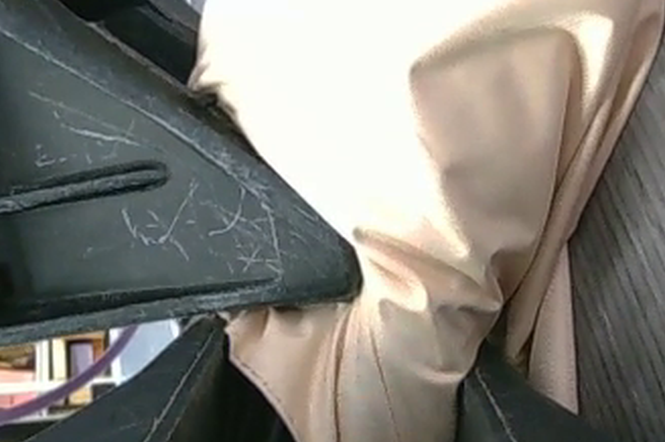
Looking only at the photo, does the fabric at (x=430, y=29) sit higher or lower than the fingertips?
higher
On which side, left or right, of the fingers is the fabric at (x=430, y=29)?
right
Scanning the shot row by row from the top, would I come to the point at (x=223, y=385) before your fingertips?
no
